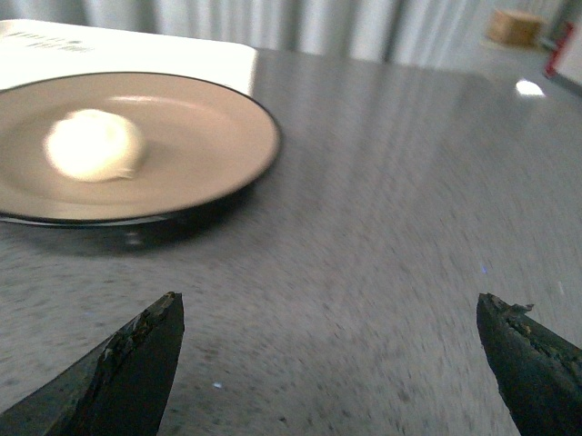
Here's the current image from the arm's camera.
range offset the tray located at (181,56) behind the plate located at (218,136) (inches) ... 9.6
camera range gap point (396,22) over the bun located at (94,145) (inches) ... 16.2
point (541,224) to the plate located at (218,136) straight line (inches) ... 11.5
range to point (72,395) (inches) ... 2.4
